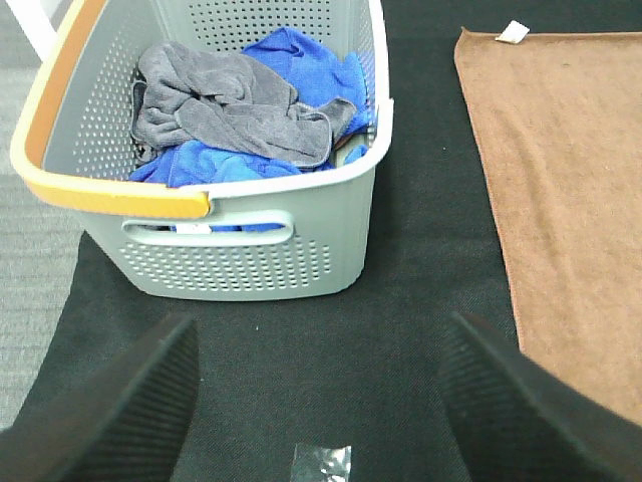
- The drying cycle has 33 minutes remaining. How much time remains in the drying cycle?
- 33 minutes
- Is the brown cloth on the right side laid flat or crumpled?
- Laid flat
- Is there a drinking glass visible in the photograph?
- No, there is not.
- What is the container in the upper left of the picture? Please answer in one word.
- Basket
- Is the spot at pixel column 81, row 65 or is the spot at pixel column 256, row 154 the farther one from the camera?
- the spot at pixel column 256, row 154
